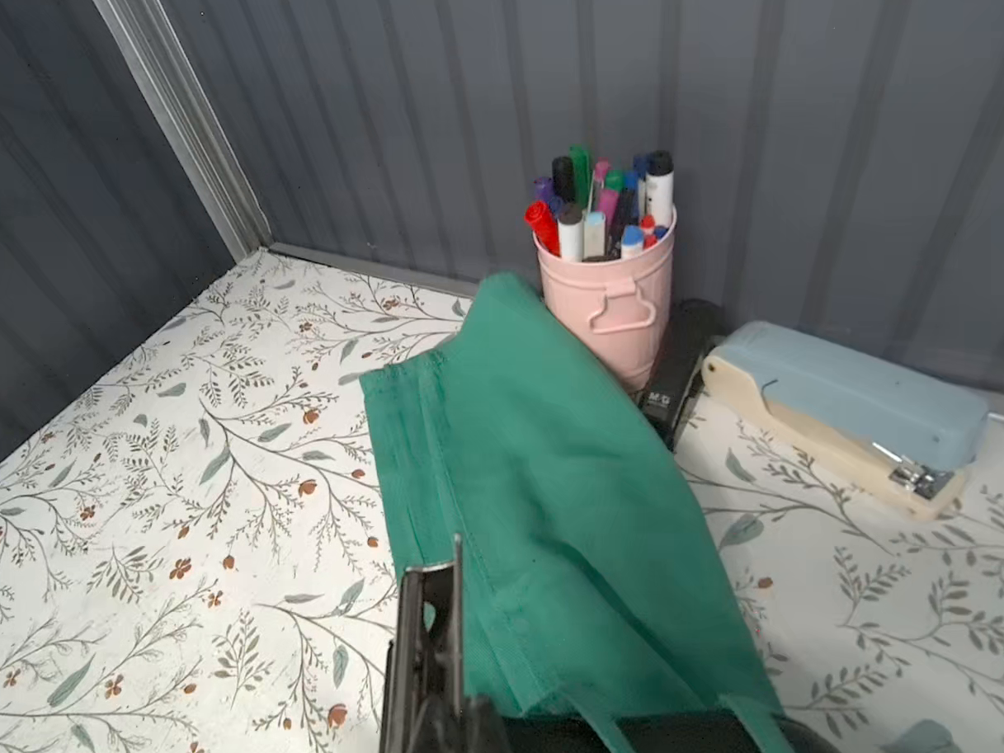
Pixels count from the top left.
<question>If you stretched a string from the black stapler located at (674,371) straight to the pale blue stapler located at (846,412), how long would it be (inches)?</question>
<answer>3.9 inches</answer>
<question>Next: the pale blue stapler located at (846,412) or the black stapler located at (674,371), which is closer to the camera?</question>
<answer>The pale blue stapler</answer>
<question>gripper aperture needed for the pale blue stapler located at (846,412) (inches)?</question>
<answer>2.5 inches</answer>
